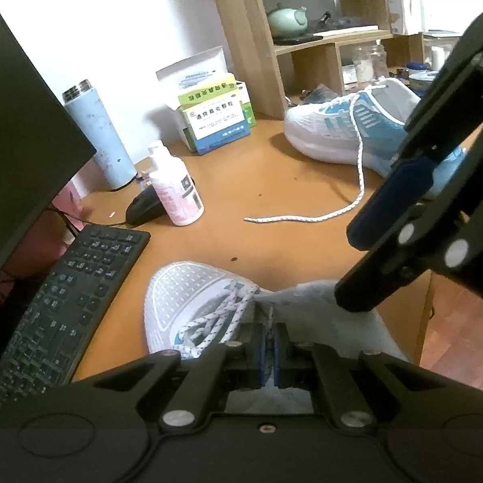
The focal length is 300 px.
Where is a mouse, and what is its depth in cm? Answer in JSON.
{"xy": [146, 208], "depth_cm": 38.3}
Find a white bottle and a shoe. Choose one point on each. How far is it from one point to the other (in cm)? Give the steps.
White bottle: pixel (170, 179), depth ≈ 32.0 cm
Shoe: pixel (321, 132), depth ≈ 36.2 cm
Gap in the image plane ≈ 19.4 cm
Depth gap = 36.2 - 32.0 = 4.2 cm
Straight-line distance = √(gap in the image plane² + depth gap²) = √(19.4² + 4.2²) = 19.8 cm
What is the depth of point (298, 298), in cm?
14.4
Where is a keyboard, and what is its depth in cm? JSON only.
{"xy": [54, 332], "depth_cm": 26.5}
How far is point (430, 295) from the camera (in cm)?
23.3
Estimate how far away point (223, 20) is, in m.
0.448
